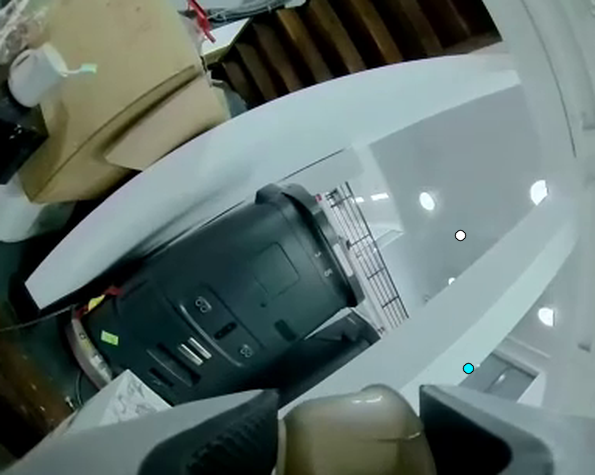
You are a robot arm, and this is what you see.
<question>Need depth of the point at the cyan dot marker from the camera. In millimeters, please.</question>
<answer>581 millimetres</answer>
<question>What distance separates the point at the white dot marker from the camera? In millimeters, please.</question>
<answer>4463 millimetres</answer>
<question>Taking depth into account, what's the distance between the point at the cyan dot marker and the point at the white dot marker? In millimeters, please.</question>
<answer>4952 millimetres</answer>
